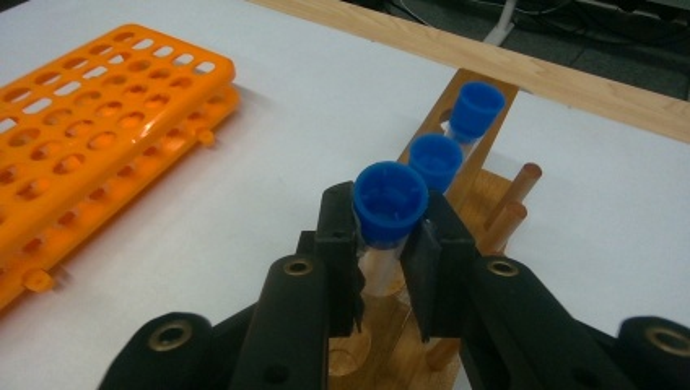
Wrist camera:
Question: A vertical line starts at the photo's centre and slides sideways. To cross the orange rack located at x=108, y=111 before reaching a side edge, which way should it slide, right or left?
Options: left | right
Answer: left

Question: If I push the orange rack located at x=108, y=111 from its left side, will it move toward the centre or away from the centre of the photo?
Options: away from the centre | toward the centre
Answer: toward the centre

